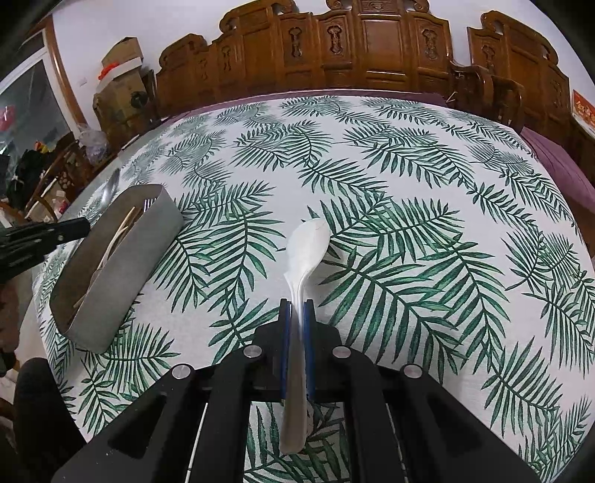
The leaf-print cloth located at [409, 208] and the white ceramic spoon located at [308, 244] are 0.13 meters apart.
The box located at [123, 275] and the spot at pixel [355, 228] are 0.23 meters apart.
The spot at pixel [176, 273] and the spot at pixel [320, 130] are 0.31 meters apart.
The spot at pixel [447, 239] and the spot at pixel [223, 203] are 0.25 meters apart.
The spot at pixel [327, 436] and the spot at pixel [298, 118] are 0.49 meters apart.
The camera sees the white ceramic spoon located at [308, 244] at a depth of 0.15 meters.
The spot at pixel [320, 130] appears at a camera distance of 0.35 meters.
